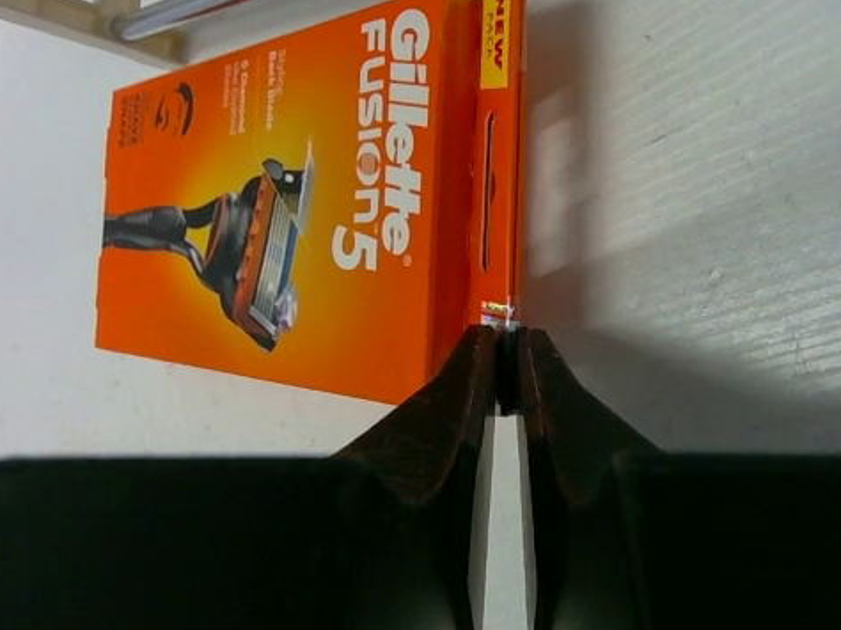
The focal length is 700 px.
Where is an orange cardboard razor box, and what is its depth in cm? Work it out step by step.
Position in the image: (313, 217)
Edges: (304, 386), (319, 26)
Span in the image = sqrt((319 - 304)^2 + (386 - 26)^2) = 360 px
True span: about 9.7 cm
Depth = focal length * true span / span in the image = 700 * 9.7 / 360 = 18.9 cm
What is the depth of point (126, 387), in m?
0.293
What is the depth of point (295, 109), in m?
0.194
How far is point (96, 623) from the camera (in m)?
0.029
